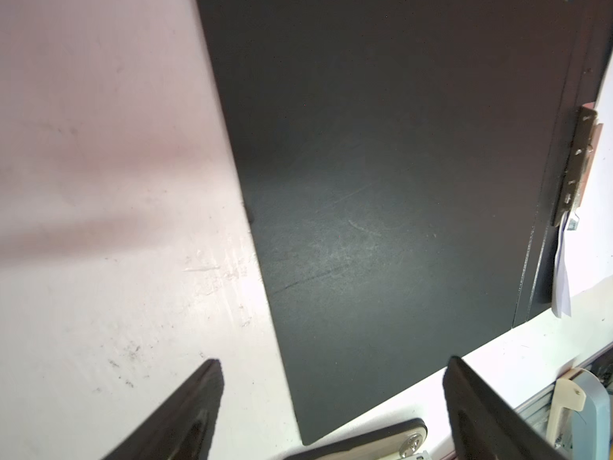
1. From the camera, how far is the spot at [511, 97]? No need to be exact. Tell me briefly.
Looks like 159 mm.
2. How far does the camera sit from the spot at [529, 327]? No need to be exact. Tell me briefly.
Depth: 279 mm.
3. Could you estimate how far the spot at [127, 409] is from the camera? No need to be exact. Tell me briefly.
148 mm.
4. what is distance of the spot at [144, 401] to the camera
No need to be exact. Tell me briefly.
Depth: 149 mm.
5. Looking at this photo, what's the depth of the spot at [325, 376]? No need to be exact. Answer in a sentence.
Its depth is about 189 mm.
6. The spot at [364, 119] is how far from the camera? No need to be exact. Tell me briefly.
Somewhere near 133 mm.
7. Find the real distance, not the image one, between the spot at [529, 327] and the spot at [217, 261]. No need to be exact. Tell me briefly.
Somewhere around 340 mm.
